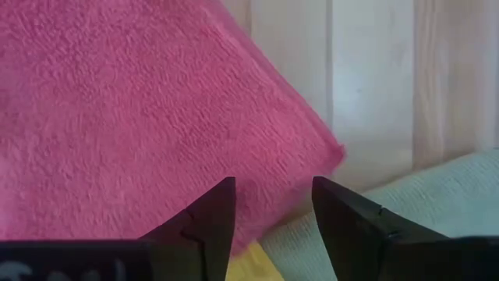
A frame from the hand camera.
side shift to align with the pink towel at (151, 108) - 6.2 cm to the left
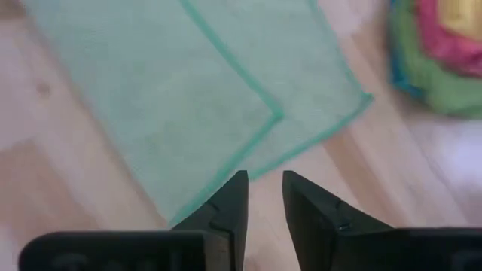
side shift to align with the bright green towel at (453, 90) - 20.2 cm to the right
